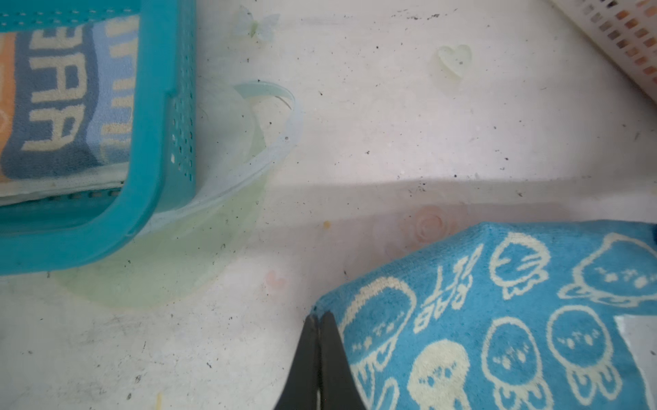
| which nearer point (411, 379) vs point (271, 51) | point (411, 379) |
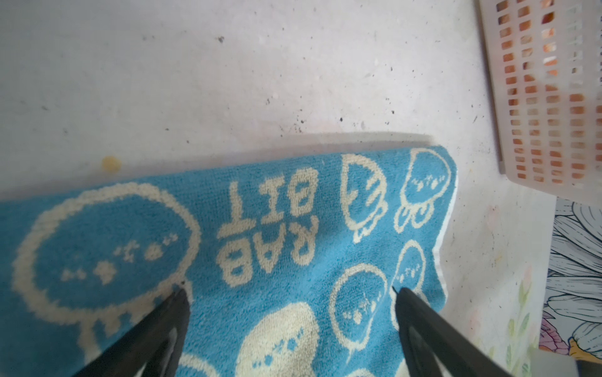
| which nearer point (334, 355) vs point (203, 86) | point (203, 86) |
